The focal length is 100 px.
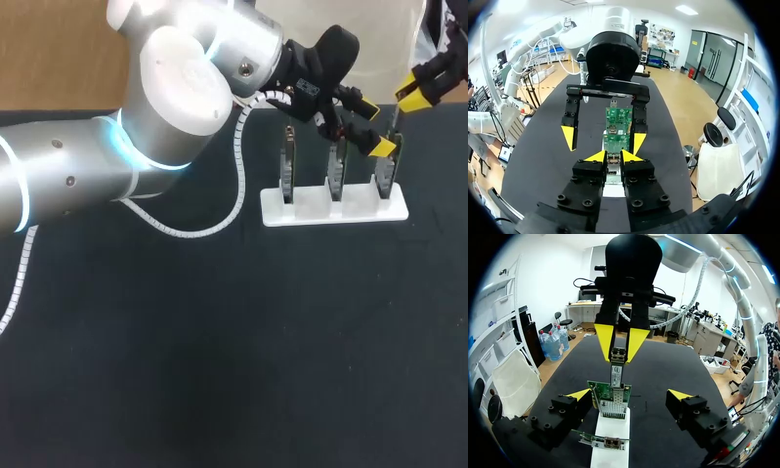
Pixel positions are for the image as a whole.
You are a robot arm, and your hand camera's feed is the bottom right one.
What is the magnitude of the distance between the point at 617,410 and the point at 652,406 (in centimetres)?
12.8

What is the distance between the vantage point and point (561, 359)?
151.5 cm

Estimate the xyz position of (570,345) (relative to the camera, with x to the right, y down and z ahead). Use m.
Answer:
(-1.220, -0.165, 1.907)

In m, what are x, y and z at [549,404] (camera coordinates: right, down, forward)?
(-0.238, 0.154, 0.211)

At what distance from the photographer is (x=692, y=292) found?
2128 millimetres

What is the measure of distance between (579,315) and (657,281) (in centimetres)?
254.5

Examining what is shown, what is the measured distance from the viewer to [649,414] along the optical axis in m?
0.24

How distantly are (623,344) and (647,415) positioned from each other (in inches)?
14.72

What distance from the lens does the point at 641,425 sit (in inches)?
8.31

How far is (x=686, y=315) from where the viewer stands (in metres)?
2.04

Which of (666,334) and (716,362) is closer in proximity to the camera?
(716,362)

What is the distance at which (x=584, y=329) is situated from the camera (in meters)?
2.63

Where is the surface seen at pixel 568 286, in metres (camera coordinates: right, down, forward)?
(-1.598, -1.752, 1.934)

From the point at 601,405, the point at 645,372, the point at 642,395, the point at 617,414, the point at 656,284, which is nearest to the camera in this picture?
the point at 601,405

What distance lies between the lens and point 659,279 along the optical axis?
7.095ft

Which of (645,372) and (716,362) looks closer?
(645,372)

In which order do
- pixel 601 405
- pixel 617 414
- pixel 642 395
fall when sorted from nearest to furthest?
pixel 601 405 → pixel 617 414 → pixel 642 395

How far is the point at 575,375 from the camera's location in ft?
1.08

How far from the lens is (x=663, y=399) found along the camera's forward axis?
0.28 metres

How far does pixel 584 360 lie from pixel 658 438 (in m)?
0.38

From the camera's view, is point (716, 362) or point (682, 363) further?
point (716, 362)

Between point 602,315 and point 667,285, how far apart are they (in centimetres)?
297.3

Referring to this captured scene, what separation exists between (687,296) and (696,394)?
3.00 m
